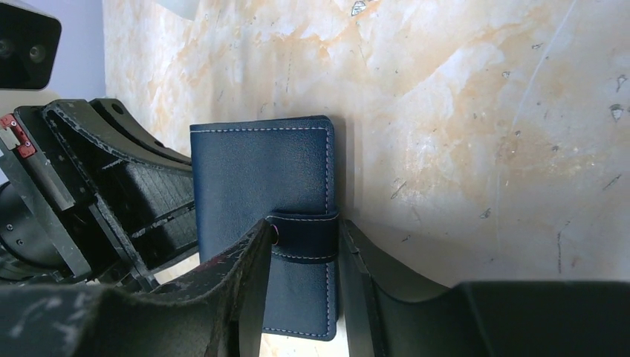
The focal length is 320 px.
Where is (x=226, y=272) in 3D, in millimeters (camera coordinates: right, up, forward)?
(-24, -24, 85)

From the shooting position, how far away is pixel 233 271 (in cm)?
8.6

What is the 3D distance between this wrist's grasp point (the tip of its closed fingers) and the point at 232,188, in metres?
0.04

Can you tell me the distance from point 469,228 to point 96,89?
0.74 meters

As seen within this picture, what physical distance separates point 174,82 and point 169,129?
52mm

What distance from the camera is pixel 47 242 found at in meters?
0.17

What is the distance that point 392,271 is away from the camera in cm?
8.6

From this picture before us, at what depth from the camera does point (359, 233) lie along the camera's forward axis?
0.12 meters

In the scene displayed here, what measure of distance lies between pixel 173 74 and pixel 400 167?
0.28 meters

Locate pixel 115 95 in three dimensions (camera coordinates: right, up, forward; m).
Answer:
(-0.354, 0.151, 0.565)

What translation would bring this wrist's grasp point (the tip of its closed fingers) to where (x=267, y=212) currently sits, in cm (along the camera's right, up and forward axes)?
(-1.9, 0.5, 0.4)

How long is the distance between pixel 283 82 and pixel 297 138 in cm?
5.5

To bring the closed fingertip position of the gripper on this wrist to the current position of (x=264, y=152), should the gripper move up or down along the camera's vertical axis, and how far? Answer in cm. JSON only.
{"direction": "up", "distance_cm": 3.3}

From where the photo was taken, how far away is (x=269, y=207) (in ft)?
0.50

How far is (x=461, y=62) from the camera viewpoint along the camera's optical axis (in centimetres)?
10.8

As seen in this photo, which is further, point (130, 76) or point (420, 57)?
point (130, 76)

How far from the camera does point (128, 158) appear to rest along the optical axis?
0.16m

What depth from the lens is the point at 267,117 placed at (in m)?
0.20

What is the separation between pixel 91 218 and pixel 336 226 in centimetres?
12.9

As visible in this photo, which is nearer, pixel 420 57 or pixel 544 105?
pixel 544 105

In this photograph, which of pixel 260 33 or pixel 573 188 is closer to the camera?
pixel 573 188

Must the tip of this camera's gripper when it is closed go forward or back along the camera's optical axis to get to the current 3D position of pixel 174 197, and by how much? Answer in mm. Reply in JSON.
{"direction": "forward", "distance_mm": 27}

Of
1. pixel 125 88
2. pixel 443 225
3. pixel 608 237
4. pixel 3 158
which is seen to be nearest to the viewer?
pixel 608 237

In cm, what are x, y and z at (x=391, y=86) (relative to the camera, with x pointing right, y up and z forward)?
(3.1, 3.8, 13.0)

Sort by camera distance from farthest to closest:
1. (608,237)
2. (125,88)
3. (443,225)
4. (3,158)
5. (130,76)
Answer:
(125,88), (130,76), (3,158), (443,225), (608,237)

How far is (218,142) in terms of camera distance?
0.16 meters

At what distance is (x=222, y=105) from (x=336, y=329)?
6.96 inches
